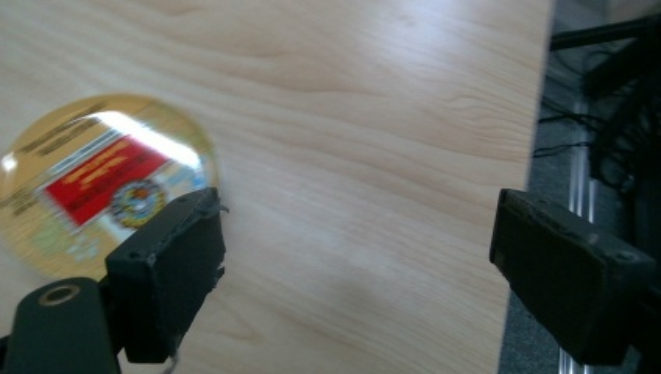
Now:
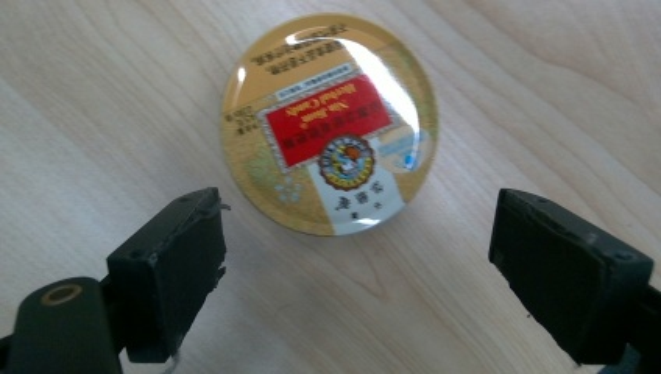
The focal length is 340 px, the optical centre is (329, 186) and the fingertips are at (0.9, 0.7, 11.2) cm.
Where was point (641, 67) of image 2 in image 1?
[380, 75]
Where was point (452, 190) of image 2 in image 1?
[278, 208]
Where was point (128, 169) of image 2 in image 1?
out of view
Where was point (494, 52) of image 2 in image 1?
[264, 97]
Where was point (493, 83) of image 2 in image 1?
[273, 117]
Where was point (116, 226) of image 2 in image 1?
out of view
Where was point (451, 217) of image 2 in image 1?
[288, 231]
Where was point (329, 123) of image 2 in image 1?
[111, 176]
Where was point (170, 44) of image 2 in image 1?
out of view
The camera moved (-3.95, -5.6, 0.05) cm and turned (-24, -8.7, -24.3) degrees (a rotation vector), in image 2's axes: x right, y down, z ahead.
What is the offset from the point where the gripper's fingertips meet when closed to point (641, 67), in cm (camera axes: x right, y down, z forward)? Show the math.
Same point in image 1: (380, 75)
Lens distortion: small
With the camera's turn undone = (380, 75) rotated by (24, 8.7, 24.3) degrees = (546, -69)
Disparity in y = -69 - 67 = -136 px
Pixels from centre = -69 - 186 = -255 px
Depth = (focal length × move down - pixels from centre × move ahead) / disparity = (340 × (-5.6) - (-255) × 0.05) / (-136) = (-1904 - (-12.75)) / (-136) = -1891.25 / (-136) = 13.9 cm
Right of the camera = (x - centre x) × depth / focal length = (641 - 329) × 13.9 / 340 = 12.8 cm
Down from the camera = (y - centre y) × depth / focal length = (67 - 186) × 13.9 / 340 = -4.9 cm
Offset = (right, down, depth) - fingertips = (12.8, -4.9, 13.9) - (0.9, 0.7, 11.2) = (11.9, -5.6, 2.7) cm
If I closed now, would that point be between the fingertips? no
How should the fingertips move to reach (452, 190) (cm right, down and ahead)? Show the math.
Same point in image 1: (278, 208)
Lens distortion: small
With the camera's turn undone = (278, 208) rotated by (24, 8.7, 24.3) degrees = (354, 51)
Disparity in y = 51 - 190 = -139 px
Pixels from centre = 51 - 186 = -135 px
Depth = (focal length × move down - pixels from centre × move ahead) / disparity = (340 × (-5.6) - (-135) × 0.05) / (-139) = (-1904 - (-6.75)) / (-139) = -1897.25 / (-139) = 13.6 cm
Right of the camera = (x - centre x) × depth / focal length = (452 - 329) × 13.6 / 340 = 4.9 cm
Down from the camera = (y - centre y) × depth / focal length = (190 - 186) × 13.6 / 340 = 0.2 cm
Offset = (right, down, depth) - fingertips = (4.9, 0.2, 13.6) - (0.9, 0.7, 11.2) = (4.0, -0.5, 2.4) cm
If I closed now, would that point be between the fingertips? no
